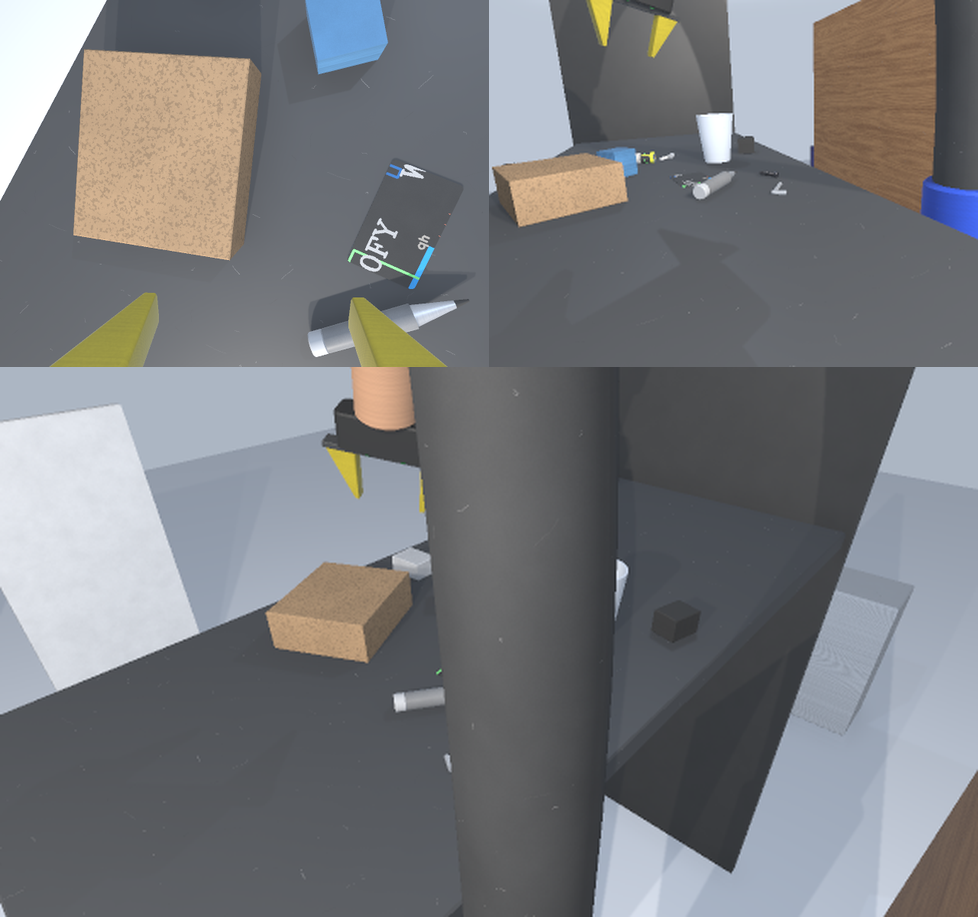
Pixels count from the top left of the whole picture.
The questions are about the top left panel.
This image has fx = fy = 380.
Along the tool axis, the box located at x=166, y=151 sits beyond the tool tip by 15.6 cm.
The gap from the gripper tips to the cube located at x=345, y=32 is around 19.3 cm.
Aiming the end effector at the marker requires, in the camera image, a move down.
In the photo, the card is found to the right of the gripper.
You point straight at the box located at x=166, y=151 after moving 6.3 cm to the left and 1.0 cm up.
